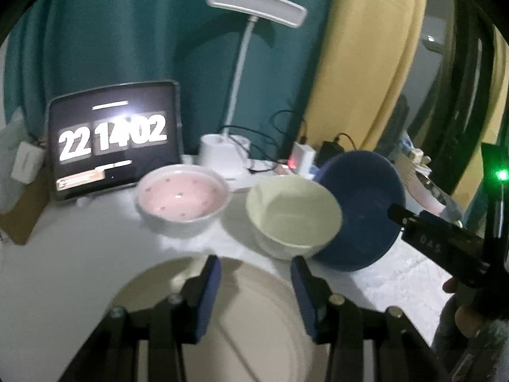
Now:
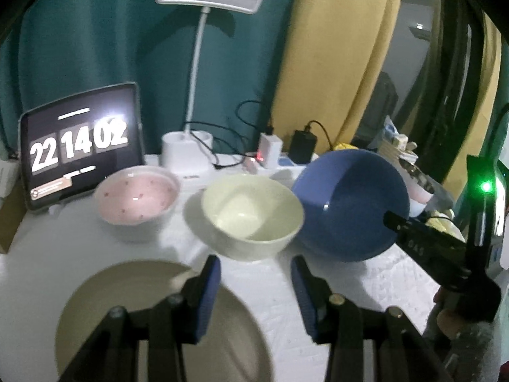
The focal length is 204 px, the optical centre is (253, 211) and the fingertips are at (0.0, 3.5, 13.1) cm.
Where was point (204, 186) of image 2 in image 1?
[241, 189]
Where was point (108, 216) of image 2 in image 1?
[148, 213]
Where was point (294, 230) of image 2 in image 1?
[331, 234]
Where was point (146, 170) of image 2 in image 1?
[190, 169]
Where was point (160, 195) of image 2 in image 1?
[203, 195]
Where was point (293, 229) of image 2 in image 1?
[331, 233]
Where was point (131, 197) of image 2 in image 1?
[173, 194]
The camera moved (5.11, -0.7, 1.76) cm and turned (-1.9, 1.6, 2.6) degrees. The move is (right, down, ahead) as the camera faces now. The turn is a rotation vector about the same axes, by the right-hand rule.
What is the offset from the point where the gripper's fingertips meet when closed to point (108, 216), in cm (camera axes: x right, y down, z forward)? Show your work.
In image 1: (148, 213)
Lens distortion: too large to triangulate
Depth by eye ≈ 21.4 cm
Right of the camera ≈ -18.8 cm
Down from the camera ≈ 0.8 cm
From the fingertips = (right, down, depth) − fingertips = (-18.8, 0.8, 21.4) − (0.0, 3.5, 13.1) = (-18.8, -2.7, 8.3) cm
Between the fingers? no
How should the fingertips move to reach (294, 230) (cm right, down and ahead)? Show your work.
In image 1: (331, 234)
Lens distortion: too large to triangulate
Depth by eye ≈ 22.6 cm
Right of the camera = (x − centre x) × depth / focal length = (294 − 253) × 22.6 / 204 = 4.5 cm
Down from the camera = (y − centre y) × depth / focal length = (230 − 211) × 22.6 / 204 = 2.1 cm
From the fingertips = (right, down, depth) − fingertips = (4.5, 2.1, 22.6) − (0.0, 3.5, 13.1) = (4.5, -1.4, 9.5) cm
Between the fingers? no
